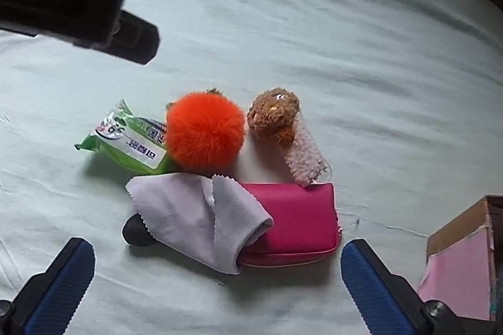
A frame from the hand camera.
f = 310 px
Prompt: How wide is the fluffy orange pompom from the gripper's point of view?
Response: About 7.0 cm

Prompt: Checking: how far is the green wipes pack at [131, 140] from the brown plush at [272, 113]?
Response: About 13.7 cm

